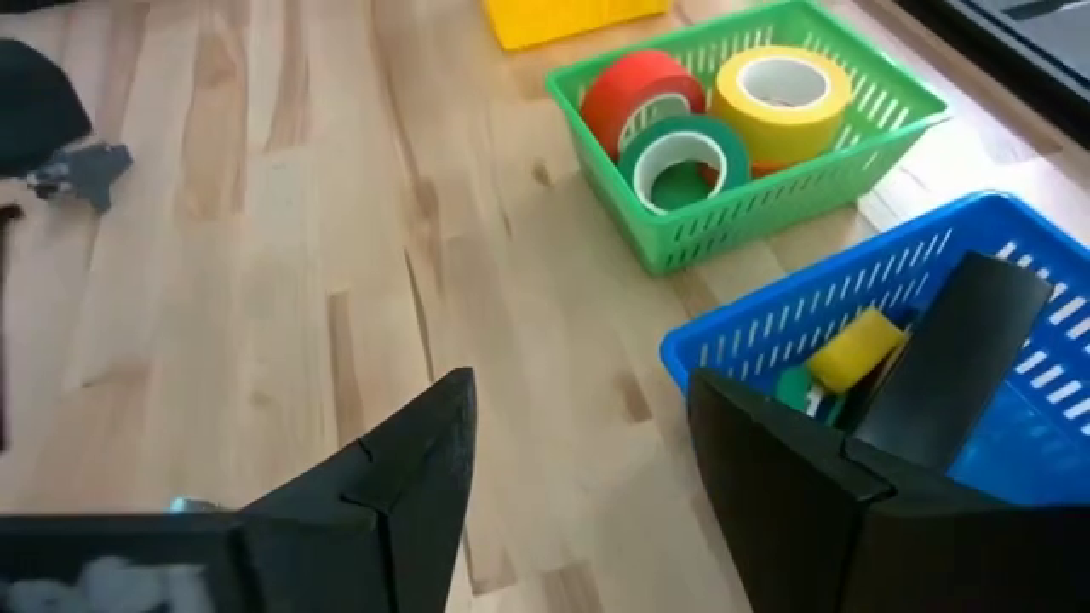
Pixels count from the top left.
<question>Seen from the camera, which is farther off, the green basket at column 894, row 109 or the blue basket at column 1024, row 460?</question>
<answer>the green basket</answer>
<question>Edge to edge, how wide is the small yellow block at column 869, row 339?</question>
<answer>1.7 cm</answer>
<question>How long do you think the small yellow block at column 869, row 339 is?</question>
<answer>3.4 cm</answer>
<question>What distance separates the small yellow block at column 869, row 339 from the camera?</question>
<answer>20.7 cm</answer>
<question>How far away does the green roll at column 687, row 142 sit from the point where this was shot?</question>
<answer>26.3 cm</answer>
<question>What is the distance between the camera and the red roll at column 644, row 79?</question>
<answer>25.8 cm</answer>
